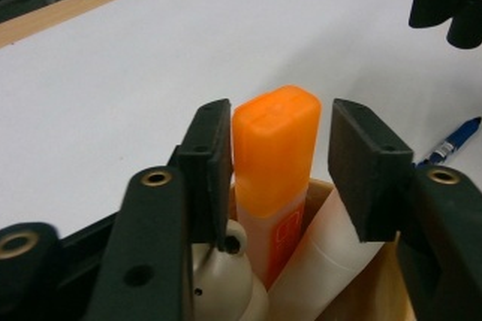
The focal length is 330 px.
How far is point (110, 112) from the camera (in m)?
0.269
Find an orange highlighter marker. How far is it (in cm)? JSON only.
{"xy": [276, 120], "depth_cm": 7.9}
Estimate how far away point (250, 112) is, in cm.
8.1
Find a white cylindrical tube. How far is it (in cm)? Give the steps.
Location: (330, 257)
Opposite edges: (296, 250), (348, 285)
Size in pixels = √((348 - 296)² + (285 - 250)²) = 63 px
Real size ≈ 2.1 cm
Depth = focal length · real size / size in pixels = 330 · 2.1 / 63 = 11.0 cm
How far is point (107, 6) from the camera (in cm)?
40.4
